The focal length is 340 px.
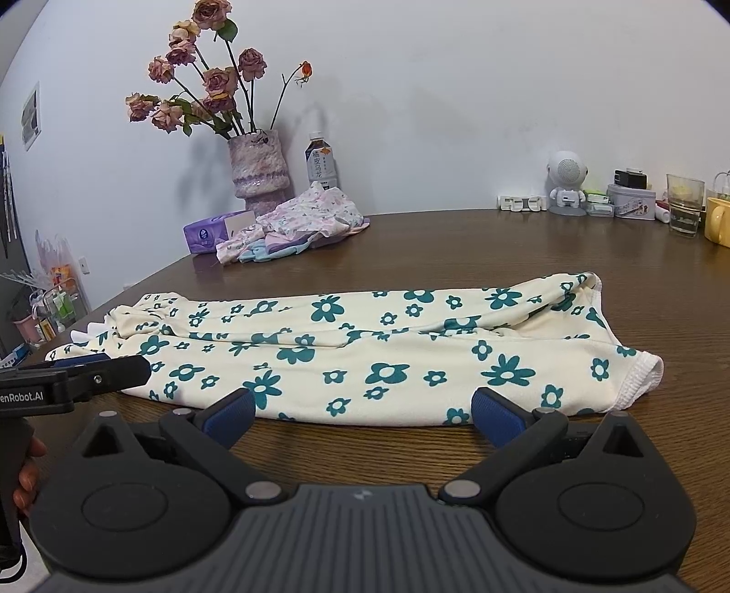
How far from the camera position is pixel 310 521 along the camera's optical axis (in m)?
0.047

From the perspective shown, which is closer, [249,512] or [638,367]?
[249,512]

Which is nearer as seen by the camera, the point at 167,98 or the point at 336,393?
the point at 336,393

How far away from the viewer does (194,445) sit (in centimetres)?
6.8

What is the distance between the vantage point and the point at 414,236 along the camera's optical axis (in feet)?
1.762

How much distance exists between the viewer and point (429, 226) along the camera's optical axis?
584 millimetres

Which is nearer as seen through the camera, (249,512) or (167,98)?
(249,512)

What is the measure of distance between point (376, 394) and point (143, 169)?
1.202 metres

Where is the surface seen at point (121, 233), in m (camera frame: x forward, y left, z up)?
(1.101, 0.983, 0.296)

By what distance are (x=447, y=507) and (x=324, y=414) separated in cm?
13.8

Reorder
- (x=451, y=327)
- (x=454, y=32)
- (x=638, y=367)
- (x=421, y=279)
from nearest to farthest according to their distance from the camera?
(x=638, y=367)
(x=451, y=327)
(x=421, y=279)
(x=454, y=32)

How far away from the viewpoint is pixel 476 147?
0.649 meters

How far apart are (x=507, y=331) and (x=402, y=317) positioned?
0.285 ft

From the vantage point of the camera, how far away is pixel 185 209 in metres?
0.954

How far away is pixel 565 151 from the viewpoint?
1.788 ft

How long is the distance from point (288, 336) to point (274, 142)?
610 mm

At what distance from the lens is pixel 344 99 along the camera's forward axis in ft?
2.236

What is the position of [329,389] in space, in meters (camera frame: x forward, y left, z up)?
(0.200, 0.021, -0.050)

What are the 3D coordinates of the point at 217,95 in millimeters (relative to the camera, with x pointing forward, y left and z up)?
(551, 298, 431)

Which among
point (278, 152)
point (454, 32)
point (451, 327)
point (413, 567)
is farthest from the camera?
point (278, 152)

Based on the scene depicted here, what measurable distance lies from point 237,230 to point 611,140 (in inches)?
32.88

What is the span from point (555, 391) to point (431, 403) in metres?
0.067

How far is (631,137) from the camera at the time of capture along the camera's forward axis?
50.3cm
